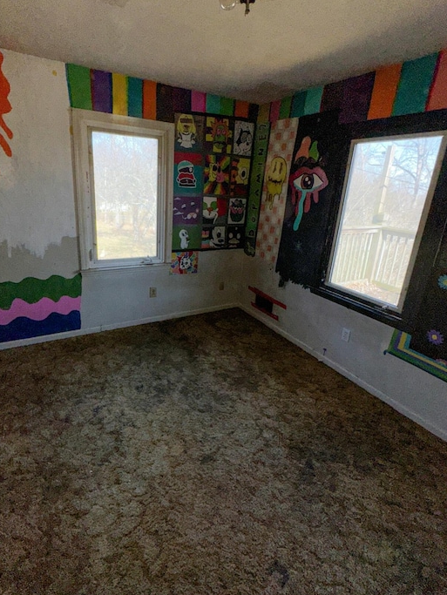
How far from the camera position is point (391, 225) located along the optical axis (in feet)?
9.14

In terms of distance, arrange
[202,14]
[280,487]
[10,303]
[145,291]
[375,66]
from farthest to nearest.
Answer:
1. [145,291]
2. [10,303]
3. [375,66]
4. [280,487]
5. [202,14]

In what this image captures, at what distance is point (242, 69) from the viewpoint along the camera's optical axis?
2177 millimetres

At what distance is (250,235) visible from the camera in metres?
3.58

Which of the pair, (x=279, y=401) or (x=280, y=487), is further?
(x=279, y=401)

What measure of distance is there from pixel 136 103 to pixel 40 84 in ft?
2.47

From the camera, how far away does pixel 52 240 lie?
2.59m

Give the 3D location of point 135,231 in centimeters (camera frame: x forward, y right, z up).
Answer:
(300, -89, 68)

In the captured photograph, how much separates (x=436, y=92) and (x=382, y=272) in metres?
1.48

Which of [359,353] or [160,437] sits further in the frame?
[359,353]

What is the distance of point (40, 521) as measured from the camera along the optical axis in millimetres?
1466

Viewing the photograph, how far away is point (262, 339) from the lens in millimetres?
3254

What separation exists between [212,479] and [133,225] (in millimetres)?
2249

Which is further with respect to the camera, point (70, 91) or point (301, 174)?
point (301, 174)

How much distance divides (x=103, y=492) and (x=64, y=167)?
92.7 inches

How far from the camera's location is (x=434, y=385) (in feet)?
7.17

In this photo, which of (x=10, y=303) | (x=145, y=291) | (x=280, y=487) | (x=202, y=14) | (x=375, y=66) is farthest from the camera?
(x=145, y=291)

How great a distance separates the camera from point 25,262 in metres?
2.54

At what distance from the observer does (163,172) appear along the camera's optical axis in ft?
9.48

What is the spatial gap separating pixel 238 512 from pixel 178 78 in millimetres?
3066

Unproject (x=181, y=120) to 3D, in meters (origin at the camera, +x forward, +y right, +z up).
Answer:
(2.82, -0.41, 1.72)

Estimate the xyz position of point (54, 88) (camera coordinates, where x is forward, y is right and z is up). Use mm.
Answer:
(2208, -1331, 1649)

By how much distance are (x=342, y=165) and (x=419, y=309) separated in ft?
4.09
